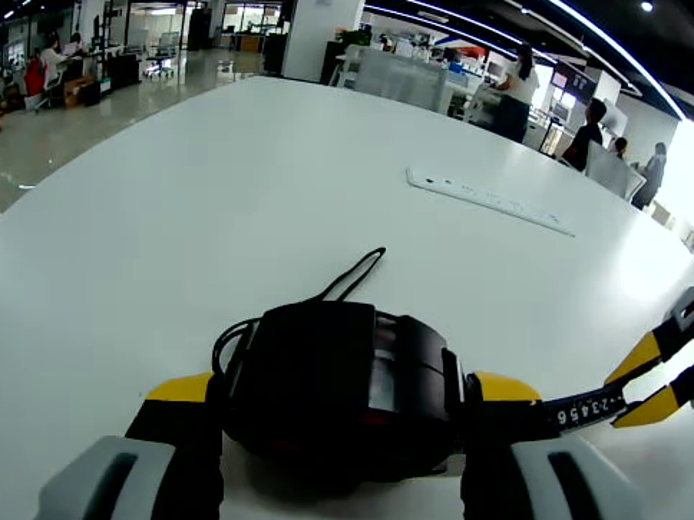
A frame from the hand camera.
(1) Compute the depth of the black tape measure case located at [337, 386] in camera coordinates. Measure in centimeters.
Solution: It's roughly 7.8cm from the lens.
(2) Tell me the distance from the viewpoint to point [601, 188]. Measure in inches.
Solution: Its depth is about 32.2in.
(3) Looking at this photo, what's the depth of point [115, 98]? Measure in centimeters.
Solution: 263.2cm or so.
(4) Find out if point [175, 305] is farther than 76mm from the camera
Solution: yes
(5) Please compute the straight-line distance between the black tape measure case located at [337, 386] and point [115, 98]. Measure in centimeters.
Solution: ~446.4cm
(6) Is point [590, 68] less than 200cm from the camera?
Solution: no
